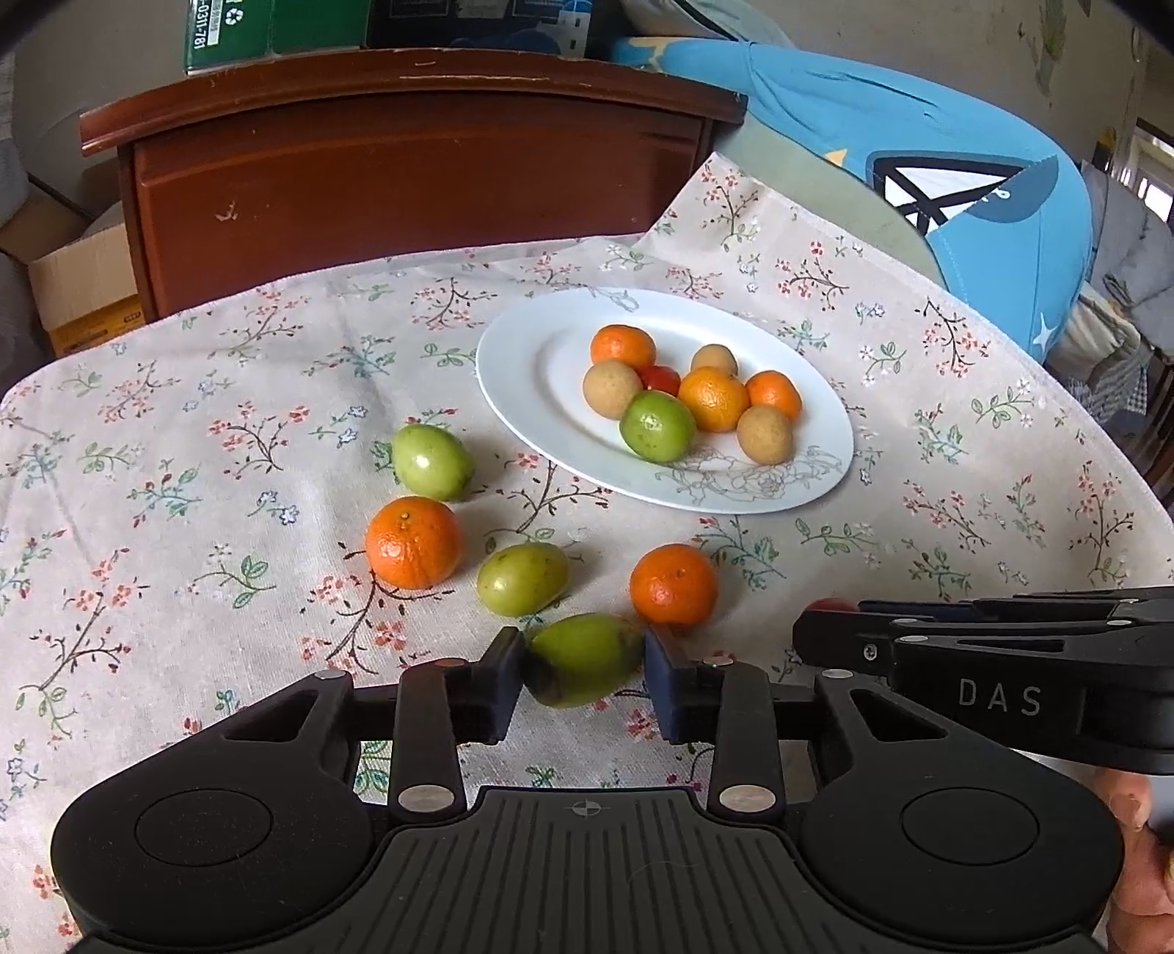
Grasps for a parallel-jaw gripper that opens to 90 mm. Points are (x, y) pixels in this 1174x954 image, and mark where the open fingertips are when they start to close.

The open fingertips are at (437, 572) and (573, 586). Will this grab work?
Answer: No

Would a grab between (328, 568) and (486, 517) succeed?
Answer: Yes

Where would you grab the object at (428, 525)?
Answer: [[356, 539], [481, 556]]

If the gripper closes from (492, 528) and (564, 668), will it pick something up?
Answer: Yes

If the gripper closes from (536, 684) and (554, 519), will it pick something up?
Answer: Yes

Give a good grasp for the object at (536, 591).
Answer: [[495, 520], [561, 679]]

